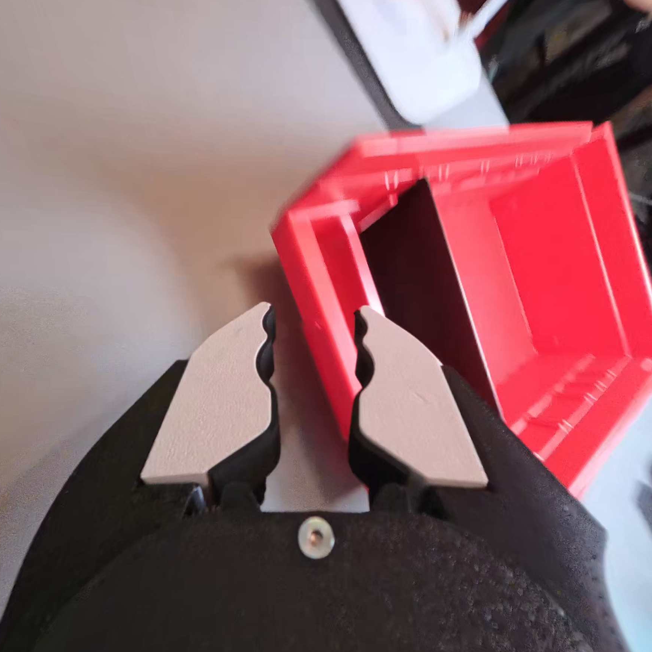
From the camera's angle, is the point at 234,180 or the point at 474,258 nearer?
the point at 234,180

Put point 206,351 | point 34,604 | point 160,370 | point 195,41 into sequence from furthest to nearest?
1. point 195,41
2. point 160,370
3. point 206,351
4. point 34,604

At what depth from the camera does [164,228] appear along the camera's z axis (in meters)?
0.18

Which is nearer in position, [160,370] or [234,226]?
[160,370]

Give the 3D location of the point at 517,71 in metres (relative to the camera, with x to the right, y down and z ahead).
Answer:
(1.127, -1.503, 1.825)

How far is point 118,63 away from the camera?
177 mm

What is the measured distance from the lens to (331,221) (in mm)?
178

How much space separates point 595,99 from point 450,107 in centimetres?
174.6

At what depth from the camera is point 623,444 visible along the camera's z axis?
16.39 inches

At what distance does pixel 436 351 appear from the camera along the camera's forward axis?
0.21 metres

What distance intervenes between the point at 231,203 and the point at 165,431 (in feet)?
0.57

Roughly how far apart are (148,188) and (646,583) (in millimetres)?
706

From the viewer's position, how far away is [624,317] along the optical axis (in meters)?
0.29

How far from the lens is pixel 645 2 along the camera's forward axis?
0.20 m

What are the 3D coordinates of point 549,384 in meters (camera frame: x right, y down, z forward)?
(0.207, 0.055, 0.286)

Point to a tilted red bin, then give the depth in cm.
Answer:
(316, 279), 16.2 cm

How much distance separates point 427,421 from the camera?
76 mm

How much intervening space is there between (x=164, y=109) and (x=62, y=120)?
0.06m
